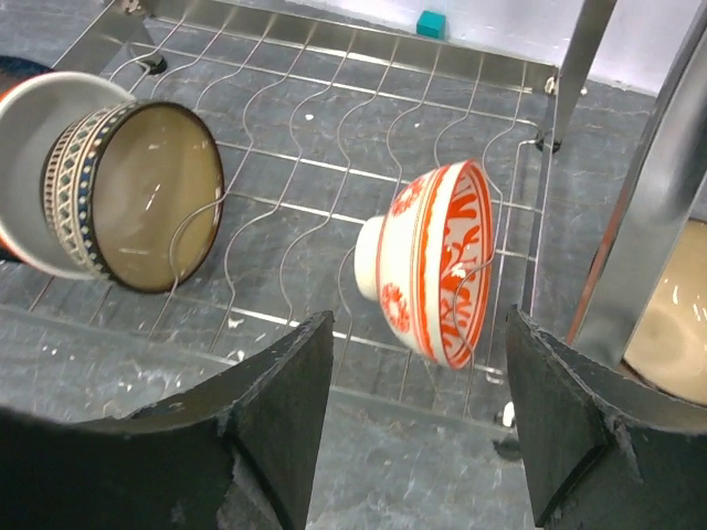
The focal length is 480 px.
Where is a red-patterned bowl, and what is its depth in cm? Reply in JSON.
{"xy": [424, 247], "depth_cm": 21.6}
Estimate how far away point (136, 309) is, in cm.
33.6
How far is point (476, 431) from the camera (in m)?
0.304
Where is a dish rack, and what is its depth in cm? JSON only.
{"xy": [294, 83], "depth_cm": 45.3}
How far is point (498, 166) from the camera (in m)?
0.416
